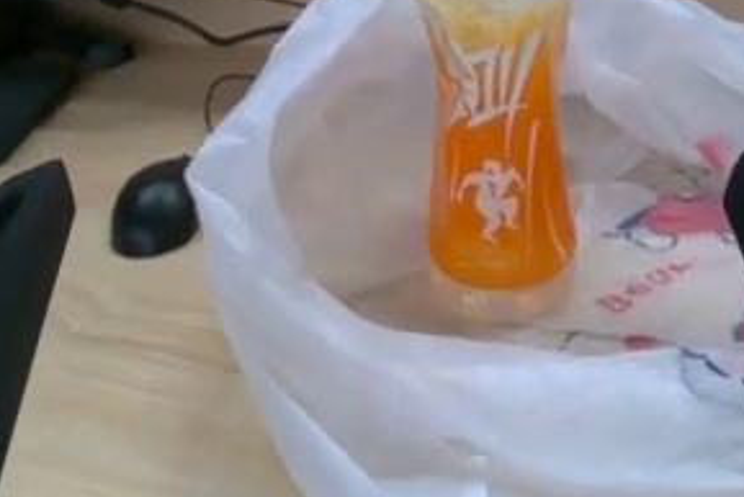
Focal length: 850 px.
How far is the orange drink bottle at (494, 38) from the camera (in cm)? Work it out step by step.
Actual size ≈ 5.1 cm
Edges: (432, 39), (565, 37)
Apparent size = √((565 - 432)² + (39 - 37)²) = 133 px
Depth = focal length × actual size / apparent size = 850 × 5.1 / 133 = 32.6 cm
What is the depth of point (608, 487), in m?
0.269
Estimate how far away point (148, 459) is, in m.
0.344
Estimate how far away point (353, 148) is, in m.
0.363
